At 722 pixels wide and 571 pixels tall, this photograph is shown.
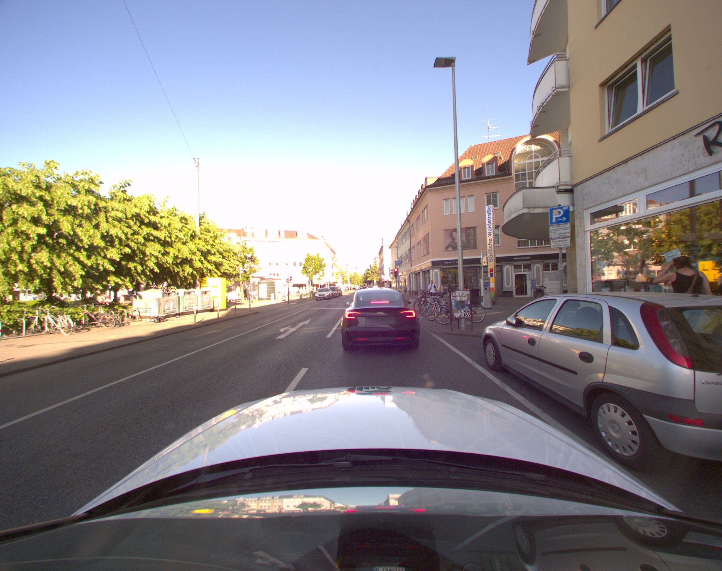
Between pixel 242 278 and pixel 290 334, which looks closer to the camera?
pixel 290 334

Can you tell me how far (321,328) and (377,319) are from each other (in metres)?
4.63

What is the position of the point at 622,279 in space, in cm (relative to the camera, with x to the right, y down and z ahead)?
(779, -13, 821)

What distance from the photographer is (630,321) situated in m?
2.32

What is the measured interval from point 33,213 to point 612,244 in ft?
63.6

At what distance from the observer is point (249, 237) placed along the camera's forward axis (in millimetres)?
78064

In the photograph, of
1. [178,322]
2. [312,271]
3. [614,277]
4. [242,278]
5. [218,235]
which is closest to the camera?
[614,277]

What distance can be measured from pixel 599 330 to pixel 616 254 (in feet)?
25.9

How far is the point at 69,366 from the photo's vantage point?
612cm

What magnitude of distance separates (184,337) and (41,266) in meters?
6.13

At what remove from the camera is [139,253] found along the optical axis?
1375cm

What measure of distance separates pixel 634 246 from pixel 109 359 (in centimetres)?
1482

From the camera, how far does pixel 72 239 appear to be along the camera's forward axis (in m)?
11.5

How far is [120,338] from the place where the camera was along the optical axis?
959 cm

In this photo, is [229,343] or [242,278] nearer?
[229,343]

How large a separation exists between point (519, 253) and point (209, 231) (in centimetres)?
2636

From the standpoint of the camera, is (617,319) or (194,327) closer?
(617,319)

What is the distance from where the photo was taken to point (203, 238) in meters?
18.6

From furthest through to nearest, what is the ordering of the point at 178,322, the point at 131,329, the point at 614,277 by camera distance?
the point at 178,322, the point at 131,329, the point at 614,277

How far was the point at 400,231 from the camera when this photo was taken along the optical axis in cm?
4753

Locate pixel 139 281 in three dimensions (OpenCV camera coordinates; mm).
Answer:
(-11936, -119, 14226)

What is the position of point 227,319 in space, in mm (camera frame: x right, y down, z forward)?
(-7686, 1966, 15022)

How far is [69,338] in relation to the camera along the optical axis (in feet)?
31.4
